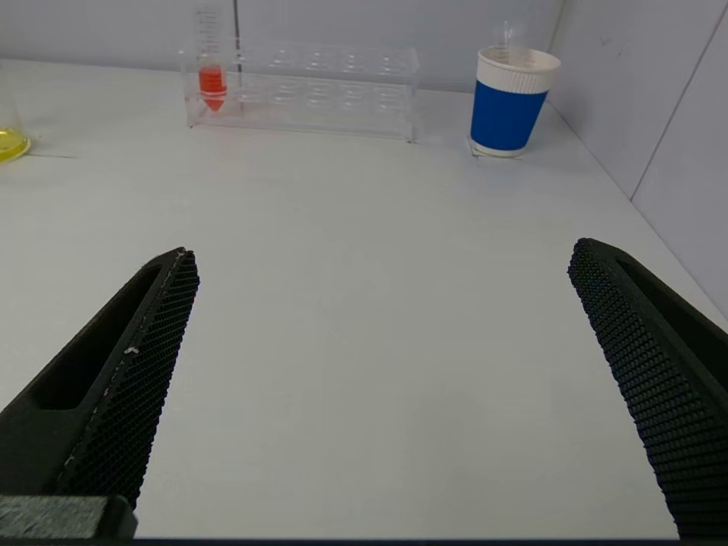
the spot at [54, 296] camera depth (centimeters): 29.8
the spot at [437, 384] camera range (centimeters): 27.1
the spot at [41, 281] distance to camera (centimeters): 30.7
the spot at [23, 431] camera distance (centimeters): 7.0
